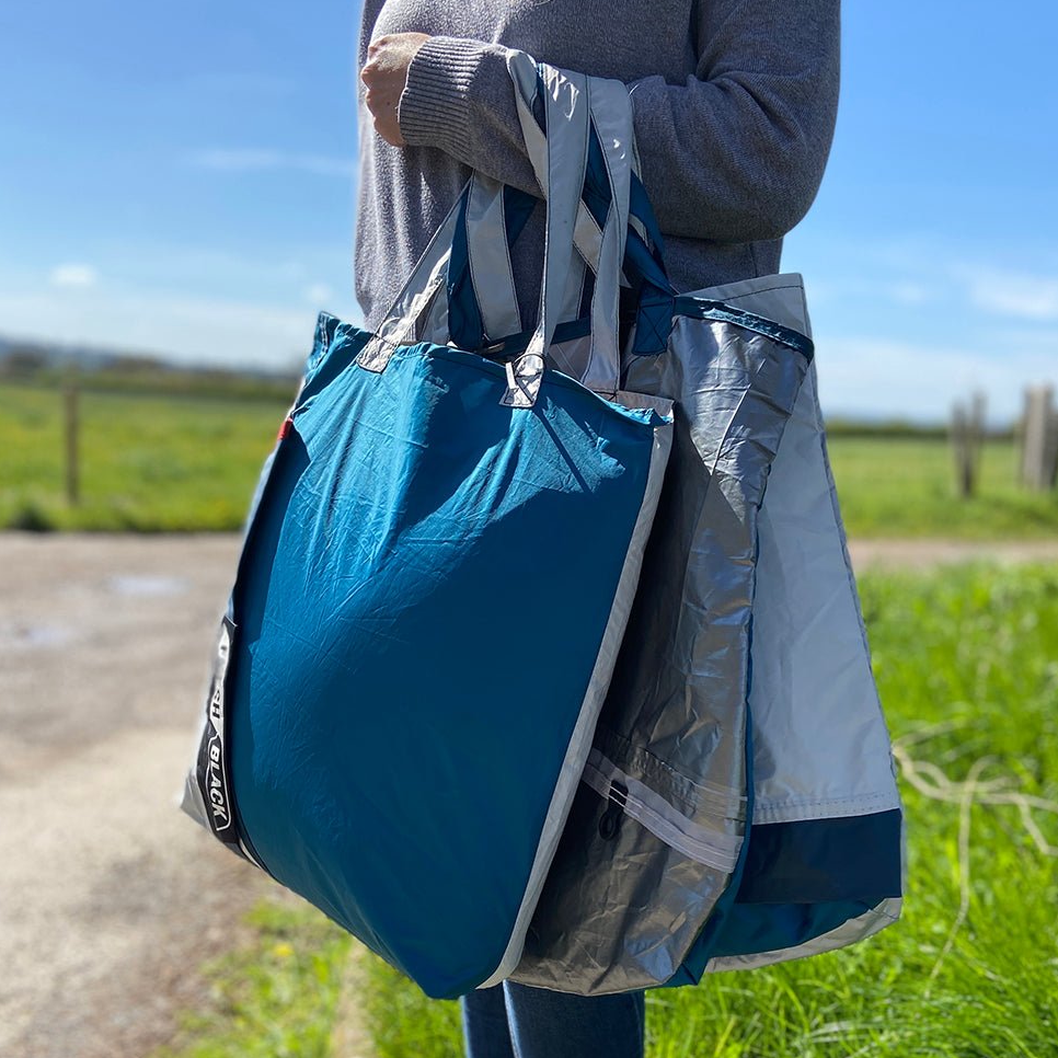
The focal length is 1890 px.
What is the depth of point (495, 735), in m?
1.281
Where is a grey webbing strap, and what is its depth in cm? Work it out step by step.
Position in the image: (559, 205)
Endpoints: (531, 404), (559, 71)
Apparent size = √((559 − 531)² + (404 − 71)²) = 334 px
True size ≈ 24.2 cm
Depth = focal length × true size / apparent size = 1890 × 24.2 / 334 = 136.9 cm
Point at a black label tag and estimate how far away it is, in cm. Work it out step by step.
Position in the image: (217, 749)
Endpoints: (219, 840), (225, 617)
Apparent size = √((225 − 219)² + (840 − 617)²) = 223 px
True size ≈ 17.0 cm
Depth = focal length × true size / apparent size = 1890 × 17.0 / 223 = 144.1 cm
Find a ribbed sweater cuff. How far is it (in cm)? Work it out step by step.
Position in the image: (440, 93)
Endpoints: (426, 145), (456, 36)
Apparent size = √((456 − 426)² + (145 − 36)²) = 113 px
True size ≈ 8.4 cm
Depth = focal length × true size / apparent size = 1890 × 8.4 / 113 = 140.5 cm
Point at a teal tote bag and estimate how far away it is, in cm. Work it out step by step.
Position in the image: (443, 582)
Endpoints: (358, 939), (568, 78)
Apparent size = √((568 − 358)² + (939 − 78)²) = 886 px
True size ≈ 61.8 cm
Depth = focal length × true size / apparent size = 1890 × 61.8 / 886 = 131.8 cm
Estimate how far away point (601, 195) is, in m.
1.375
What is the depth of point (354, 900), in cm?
132.7
